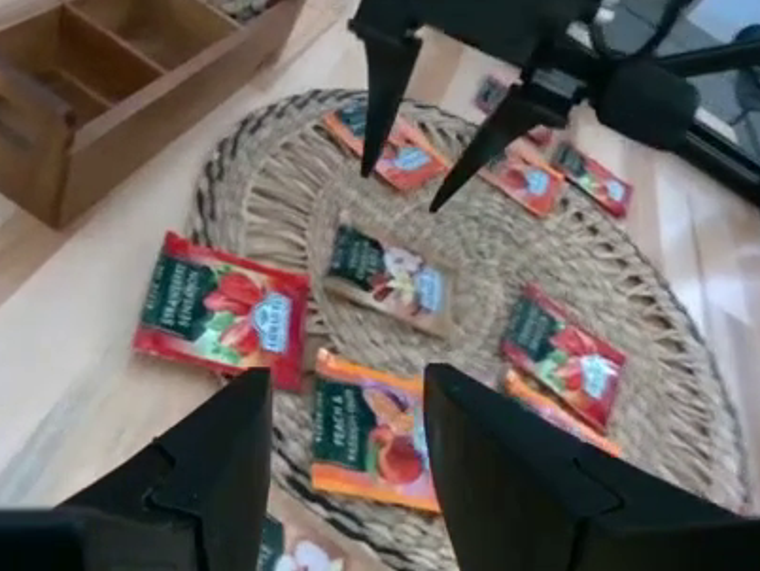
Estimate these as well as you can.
How far to the side of the end effector does the brown wooden tray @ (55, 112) lie? In cm, please. Roughly is fine.
left: 10
From the tips of the fingers, how far forward along the approach axis is the brown wooden tray? In cm, please. Roughly is fine. Just the number.
14
wrist view, how much up or down to line the jaws with the brown wooden tray? In cm, please. Roughly is fine.
up: 4
